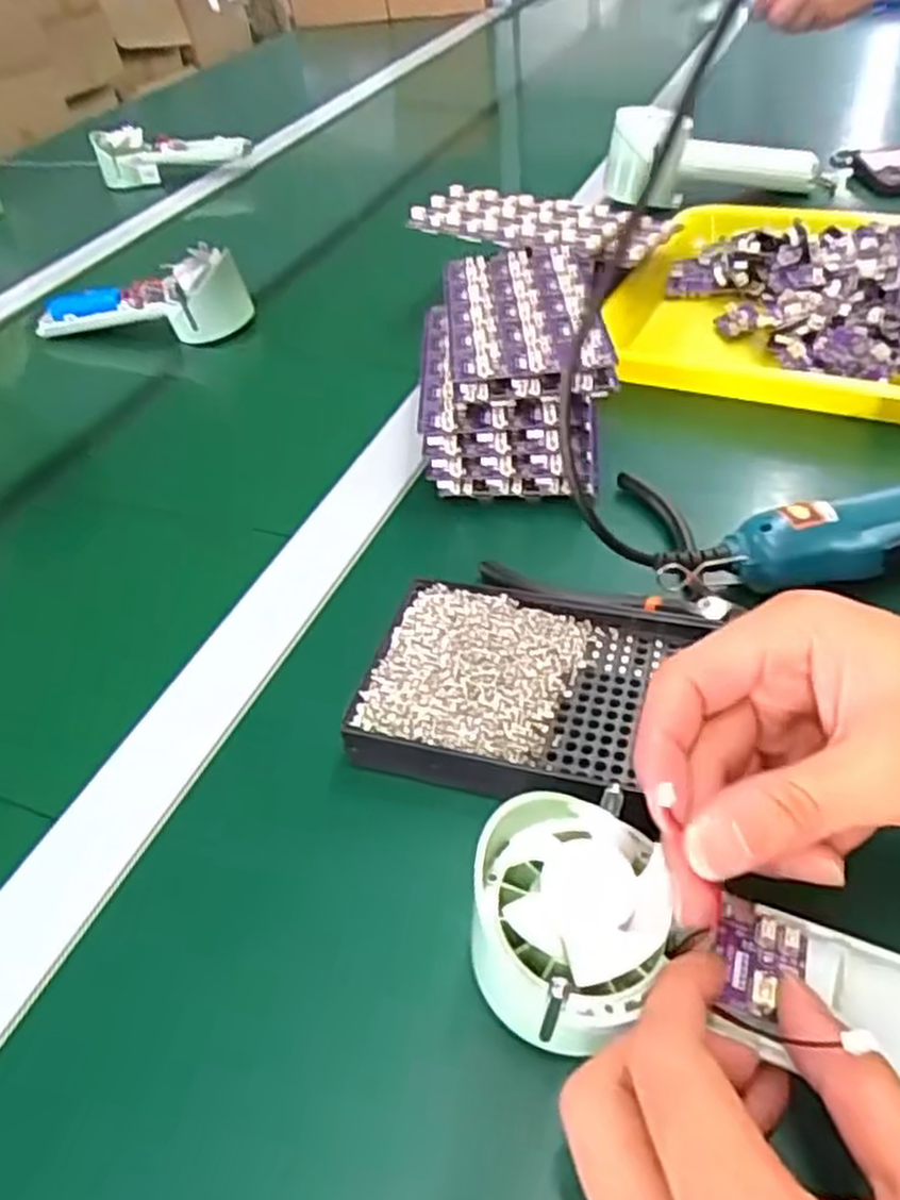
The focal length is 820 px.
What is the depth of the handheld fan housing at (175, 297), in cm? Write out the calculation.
Endpoints: (39, 337), (236, 265)
Actual size ≈ 16.4 cm
Apparent size = √((236 − 39)² + (337 − 265)²) = 210 px
Depth = focal length × actual size / apparent size = 820 × 16.4 / 210 = 64.0 cm
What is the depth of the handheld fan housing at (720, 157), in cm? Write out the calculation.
Endpoints: (605, 157), (836, 181)
Actual size ≈ 20.0 cm
Apparent size = √((836 − 605)² + (181 − 157)²) = 232 px
Depth = focal length × actual size / apparent size = 820 × 20.0 / 232 = 70.7 cm
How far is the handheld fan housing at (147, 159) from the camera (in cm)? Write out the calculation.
Endpoints: (97, 166), (250, 141)
Actual size ≈ 17.8 cm
Apparent size = √((250 − 97)² + (166 − 141)²) = 155 px
Depth = focal length × actual size / apparent size = 820 × 17.8 / 155 = 94.2 cm
